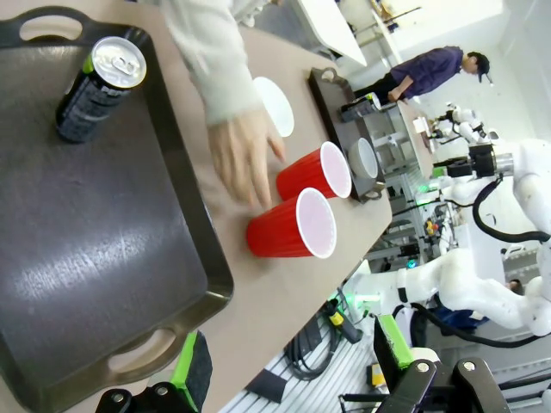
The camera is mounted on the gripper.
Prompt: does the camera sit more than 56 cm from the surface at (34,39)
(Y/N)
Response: N

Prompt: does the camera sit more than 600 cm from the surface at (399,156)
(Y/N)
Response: N

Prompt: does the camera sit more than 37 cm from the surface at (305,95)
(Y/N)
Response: Y

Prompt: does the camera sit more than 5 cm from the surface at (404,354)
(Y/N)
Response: Y

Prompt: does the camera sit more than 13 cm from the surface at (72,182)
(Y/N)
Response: Y

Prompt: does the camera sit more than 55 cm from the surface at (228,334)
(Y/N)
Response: N

